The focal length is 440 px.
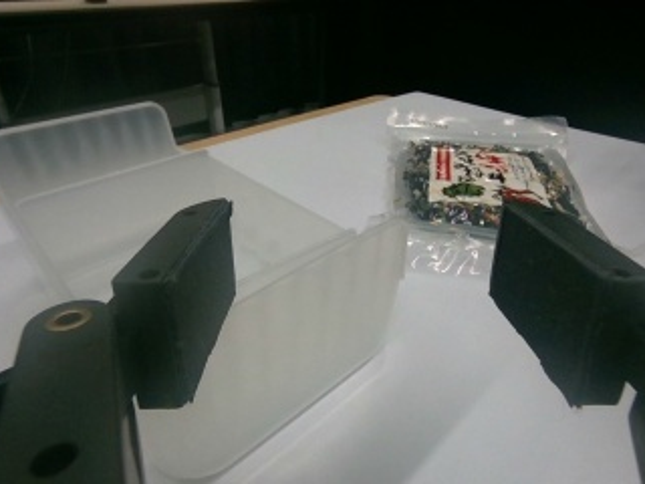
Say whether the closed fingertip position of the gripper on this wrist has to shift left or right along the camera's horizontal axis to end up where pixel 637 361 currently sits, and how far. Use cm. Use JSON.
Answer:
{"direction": "right", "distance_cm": 4.6}

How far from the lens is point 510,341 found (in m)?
0.248

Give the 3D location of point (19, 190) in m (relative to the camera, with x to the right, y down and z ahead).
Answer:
(-0.189, -0.032, 0.277)

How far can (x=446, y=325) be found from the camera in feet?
0.850

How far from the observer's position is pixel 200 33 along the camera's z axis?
1.725 meters

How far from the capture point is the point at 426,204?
35.5 centimetres

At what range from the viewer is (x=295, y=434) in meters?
0.200

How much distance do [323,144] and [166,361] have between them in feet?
1.503

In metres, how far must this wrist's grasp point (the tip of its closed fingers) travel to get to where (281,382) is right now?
0.097

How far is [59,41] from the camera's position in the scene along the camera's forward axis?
1.639m

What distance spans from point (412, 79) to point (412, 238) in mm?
1202

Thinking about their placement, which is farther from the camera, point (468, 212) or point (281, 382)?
point (468, 212)

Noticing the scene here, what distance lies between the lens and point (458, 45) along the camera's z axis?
3.853 ft

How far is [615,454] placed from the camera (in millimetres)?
189

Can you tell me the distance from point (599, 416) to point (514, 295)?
15.6cm

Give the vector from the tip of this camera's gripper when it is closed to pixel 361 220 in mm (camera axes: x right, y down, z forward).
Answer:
(25, -13, 256)

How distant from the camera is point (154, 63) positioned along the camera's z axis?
1.898 meters

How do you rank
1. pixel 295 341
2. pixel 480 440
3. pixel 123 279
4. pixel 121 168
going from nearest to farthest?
1. pixel 123 279
2. pixel 295 341
3. pixel 480 440
4. pixel 121 168

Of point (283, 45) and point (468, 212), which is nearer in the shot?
point (468, 212)

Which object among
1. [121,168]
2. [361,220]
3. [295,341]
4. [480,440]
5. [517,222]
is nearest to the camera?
[517,222]

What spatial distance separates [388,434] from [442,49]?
1.255 meters

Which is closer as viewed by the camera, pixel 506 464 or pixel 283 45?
pixel 506 464

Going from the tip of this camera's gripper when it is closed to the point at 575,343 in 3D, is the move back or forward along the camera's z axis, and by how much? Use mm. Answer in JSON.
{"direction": "back", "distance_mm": 28}

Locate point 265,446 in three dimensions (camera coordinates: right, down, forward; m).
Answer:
(-0.025, 0.091, 0.195)

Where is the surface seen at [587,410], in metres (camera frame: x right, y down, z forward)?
(0.130, 0.083, 0.208)

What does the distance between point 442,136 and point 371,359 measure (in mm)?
328

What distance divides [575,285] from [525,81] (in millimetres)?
1073
